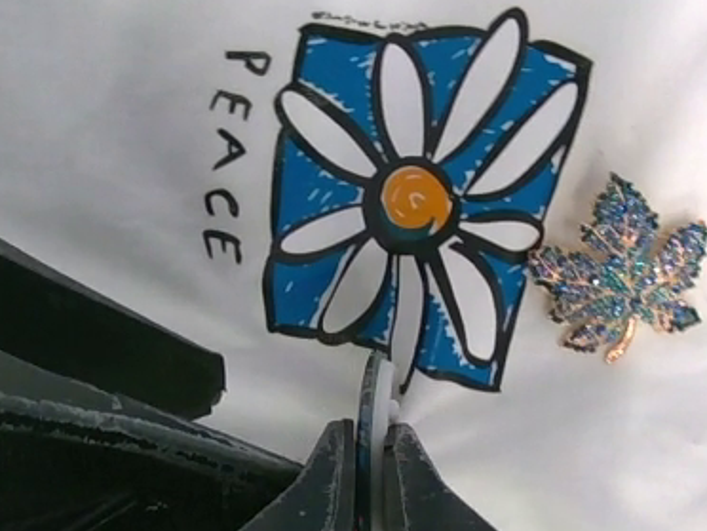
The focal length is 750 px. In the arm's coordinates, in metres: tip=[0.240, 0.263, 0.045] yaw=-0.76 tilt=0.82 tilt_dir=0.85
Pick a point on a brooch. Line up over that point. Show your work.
Brooch: pixel (371, 389)
Where the gripper would land: (377, 425)
Error right in the picture ≈ 0.000 m
Error up in the picture ≈ 0.009 m
Picture right, in the arm's axes = (cos(yaw), sin(yaw)) = (cos(-0.76), sin(-0.76)) = (0.725, -0.689)
Picture up, in the arm's axes = (-sin(yaw), cos(yaw)) = (0.689, 0.725)
Move = error right × picture right + error up × picture up = 0.000 × (0.725, -0.689) + 0.009 × (0.689, 0.725) = (0.006, 0.007) m
Goal = tip + move = (0.240, 0.263) + (0.006, 0.007) = (0.246, 0.270) m
Length of the move = √(0.006² + 0.007²) = 0.009 m
Lined up already (within 0.02 m)? 0.009 < 0.02, so yes
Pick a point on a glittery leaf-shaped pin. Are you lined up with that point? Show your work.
Glittery leaf-shaped pin: pixel (620, 288)
Where the gripper would land: (377, 425)
Error right in the picture ≈ 0.055 m
Error up in the picture ≈ 0.031 m
Picture right, in the arm's axes = (cos(yaw), sin(yaw)) = (cos(-0.76), sin(-0.76)) = (0.725, -0.689)
Picture up, in the arm's axes = (-sin(yaw), cos(yaw)) = (0.689, 0.725)
Move = error right × picture right + error up × picture up = 0.055 × (0.725, -0.689) + 0.031 × (0.689, 0.725) = (0.061, -0.015) m
Goal = tip + move = (0.240, 0.263) + (0.061, -0.015) = (0.301, 0.248) m
Length of the move = √(0.061² + (-0.015)²) = 0.063 m
Lined up (within 0.02 m)? 0.063 ≥ 0.02, so no
